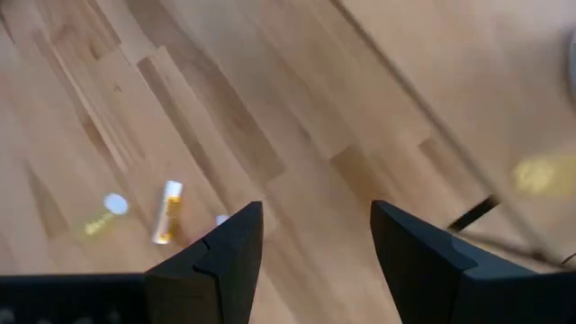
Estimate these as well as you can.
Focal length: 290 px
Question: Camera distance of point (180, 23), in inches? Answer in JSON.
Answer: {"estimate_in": 14.9}

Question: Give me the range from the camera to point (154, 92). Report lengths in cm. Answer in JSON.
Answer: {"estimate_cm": 37.1}

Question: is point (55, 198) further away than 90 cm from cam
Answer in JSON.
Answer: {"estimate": false}

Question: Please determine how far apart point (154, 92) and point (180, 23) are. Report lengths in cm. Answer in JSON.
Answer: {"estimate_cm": 9.7}

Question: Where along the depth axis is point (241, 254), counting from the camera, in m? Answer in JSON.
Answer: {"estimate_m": 0.074}

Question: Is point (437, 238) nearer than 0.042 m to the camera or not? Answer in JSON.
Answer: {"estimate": false}

